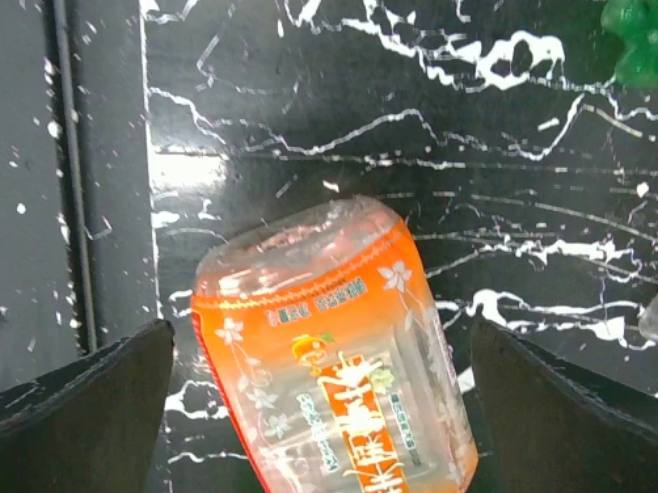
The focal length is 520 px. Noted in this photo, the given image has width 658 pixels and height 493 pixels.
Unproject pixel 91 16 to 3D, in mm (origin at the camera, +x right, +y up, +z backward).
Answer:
(-113, 109, -246)

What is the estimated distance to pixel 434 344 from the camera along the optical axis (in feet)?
0.684

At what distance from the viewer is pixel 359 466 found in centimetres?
21.4

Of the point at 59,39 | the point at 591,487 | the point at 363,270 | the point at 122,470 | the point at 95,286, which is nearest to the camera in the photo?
the point at 591,487

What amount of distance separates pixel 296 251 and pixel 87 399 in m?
0.114

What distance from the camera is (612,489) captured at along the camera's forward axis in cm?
7.4

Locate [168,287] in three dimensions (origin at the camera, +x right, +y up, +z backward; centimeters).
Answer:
(-8.5, -2.2, -27.0)

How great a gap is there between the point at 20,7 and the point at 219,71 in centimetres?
9.2

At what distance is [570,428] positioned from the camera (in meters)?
0.087

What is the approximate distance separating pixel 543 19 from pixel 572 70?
2.9 centimetres

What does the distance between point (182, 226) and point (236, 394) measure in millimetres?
98

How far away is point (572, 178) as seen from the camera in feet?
0.882

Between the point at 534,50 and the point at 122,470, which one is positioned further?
the point at 534,50

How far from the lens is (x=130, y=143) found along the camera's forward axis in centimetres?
25.6

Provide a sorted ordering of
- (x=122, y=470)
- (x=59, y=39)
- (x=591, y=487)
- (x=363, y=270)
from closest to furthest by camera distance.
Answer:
(x=591, y=487) < (x=122, y=470) < (x=363, y=270) < (x=59, y=39)

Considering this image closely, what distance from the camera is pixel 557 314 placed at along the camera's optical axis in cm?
28.7

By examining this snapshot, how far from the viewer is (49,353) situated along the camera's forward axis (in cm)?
27.2

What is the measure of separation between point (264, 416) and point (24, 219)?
6.22 inches

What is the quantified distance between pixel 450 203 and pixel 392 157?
0.039 metres

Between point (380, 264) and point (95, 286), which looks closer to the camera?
point (380, 264)

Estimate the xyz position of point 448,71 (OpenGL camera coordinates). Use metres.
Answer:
(0.058, 0.085, -0.252)

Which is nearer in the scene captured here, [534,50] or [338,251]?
[338,251]

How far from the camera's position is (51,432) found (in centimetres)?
8.1
